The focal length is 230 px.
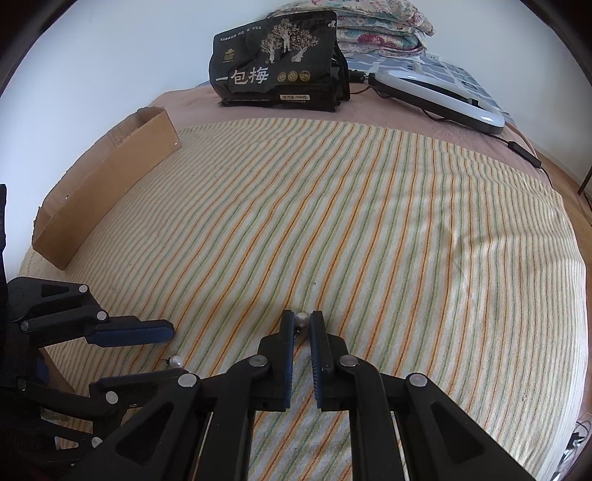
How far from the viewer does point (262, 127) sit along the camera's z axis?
24.4 cm

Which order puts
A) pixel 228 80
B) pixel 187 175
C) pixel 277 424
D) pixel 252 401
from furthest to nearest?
1. pixel 228 80
2. pixel 187 175
3. pixel 277 424
4. pixel 252 401

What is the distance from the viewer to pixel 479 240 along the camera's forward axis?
12.9 cm

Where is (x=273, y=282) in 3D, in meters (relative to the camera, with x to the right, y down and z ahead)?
(-0.015, 0.015, 0.137)

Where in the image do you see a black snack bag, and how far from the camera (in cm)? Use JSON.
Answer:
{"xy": [278, 70], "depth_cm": 24.4}

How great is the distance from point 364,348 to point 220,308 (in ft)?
0.286

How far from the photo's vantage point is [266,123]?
0.810 ft

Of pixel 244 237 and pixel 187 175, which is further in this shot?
pixel 187 175

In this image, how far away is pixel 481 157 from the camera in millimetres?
178

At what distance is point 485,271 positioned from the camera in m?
0.117

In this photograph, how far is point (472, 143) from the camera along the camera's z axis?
0.202 meters

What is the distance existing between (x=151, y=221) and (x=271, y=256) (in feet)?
0.441

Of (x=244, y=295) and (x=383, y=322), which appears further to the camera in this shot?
(x=244, y=295)

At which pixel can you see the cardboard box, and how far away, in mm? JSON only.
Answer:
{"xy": [107, 192], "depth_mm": 201}

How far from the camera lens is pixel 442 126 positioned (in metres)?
0.224

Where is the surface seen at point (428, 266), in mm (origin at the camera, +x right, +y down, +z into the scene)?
(82, 6, 126)

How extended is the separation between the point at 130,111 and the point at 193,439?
2.595 feet

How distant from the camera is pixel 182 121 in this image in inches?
12.96

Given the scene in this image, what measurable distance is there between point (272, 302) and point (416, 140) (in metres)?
0.220
